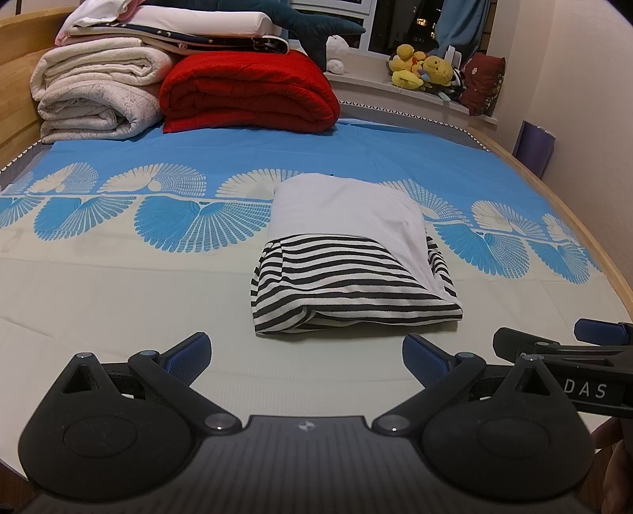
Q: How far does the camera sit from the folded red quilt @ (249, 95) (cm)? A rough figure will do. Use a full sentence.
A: The range from the camera to the folded red quilt @ (249, 95) is 76 centimeters.
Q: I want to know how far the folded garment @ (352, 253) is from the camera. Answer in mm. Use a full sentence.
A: Measured from the camera, the folded garment @ (352, 253) is 372 millimeters away.
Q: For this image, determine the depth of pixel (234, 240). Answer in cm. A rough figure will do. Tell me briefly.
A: The camera is separated from pixel (234, 240) by 47 centimeters.
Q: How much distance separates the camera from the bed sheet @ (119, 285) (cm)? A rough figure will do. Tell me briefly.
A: The bed sheet @ (119, 285) sits 37 centimeters from the camera.
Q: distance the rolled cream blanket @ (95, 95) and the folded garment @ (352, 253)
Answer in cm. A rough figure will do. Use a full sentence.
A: The actual distance between the rolled cream blanket @ (95, 95) and the folded garment @ (352, 253) is close to 95 centimeters.
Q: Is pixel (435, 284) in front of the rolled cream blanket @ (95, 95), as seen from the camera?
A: yes
